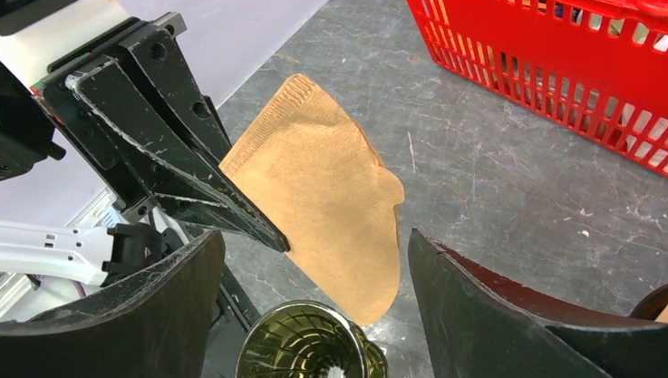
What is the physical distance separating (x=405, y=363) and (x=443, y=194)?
0.214m

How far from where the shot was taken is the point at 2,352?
45 millimetres

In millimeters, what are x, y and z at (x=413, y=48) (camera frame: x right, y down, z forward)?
(129, -228, 640)

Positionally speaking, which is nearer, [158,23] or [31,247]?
[158,23]

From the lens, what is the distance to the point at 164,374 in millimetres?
91

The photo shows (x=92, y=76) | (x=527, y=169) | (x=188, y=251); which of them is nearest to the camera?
(x=188, y=251)

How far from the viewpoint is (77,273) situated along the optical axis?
17.64 inches

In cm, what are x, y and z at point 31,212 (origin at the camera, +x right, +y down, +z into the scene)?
(-57.1, 4.4, 70.9)

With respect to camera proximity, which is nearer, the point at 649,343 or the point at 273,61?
the point at 649,343

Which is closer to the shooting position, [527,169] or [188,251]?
[188,251]

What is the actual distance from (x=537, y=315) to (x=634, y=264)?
439 mm

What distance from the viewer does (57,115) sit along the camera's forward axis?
0.167 m

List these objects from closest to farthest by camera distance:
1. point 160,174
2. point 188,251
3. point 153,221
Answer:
point 188,251 → point 160,174 → point 153,221

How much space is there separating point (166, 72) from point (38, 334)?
0.505 feet

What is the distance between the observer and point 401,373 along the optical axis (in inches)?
17.39

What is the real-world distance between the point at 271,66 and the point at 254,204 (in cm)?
61.4

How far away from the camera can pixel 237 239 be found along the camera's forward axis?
60.4 cm

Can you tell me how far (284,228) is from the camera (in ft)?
0.649

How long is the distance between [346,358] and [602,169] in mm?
367

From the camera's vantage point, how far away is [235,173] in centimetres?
18.6

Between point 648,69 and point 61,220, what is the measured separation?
924 mm

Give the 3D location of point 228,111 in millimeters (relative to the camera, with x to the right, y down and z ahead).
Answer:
(-201, -147, 739)

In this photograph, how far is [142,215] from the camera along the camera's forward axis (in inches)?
9.18
